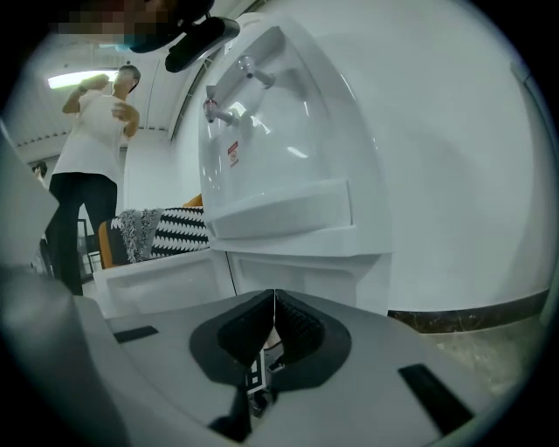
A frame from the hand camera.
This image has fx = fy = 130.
How far into the scene is pixel (205, 119), counting from the camera? Answer in a sentence.
The range from the camera to pixel (205, 119) is 23.8 cm.
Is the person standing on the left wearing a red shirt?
No, the shirt is white.
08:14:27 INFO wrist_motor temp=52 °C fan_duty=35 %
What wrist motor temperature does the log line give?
52 °C
What's the straight distance from pixel (169, 276) over to the white dispenser at (280, 157)? Answer in a sentence.
The actual distance between pixel (169, 276) and the white dispenser at (280, 157) is close to 29.0 cm.
Quick one: depth of the white dispenser at (280, 157)? Answer in a sentence.
From the viewpoint of this photo, the white dispenser at (280, 157) is 15.2 cm away.
How do pixel (169, 276) and pixel (270, 131) compare, which is closer to the camera? Answer in a sentence.
In the depth comparison of pixel (169, 276) and pixel (270, 131), the closer one is pixel (270, 131).
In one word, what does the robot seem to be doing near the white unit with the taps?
Dispensing
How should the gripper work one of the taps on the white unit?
Gently, without forcing it
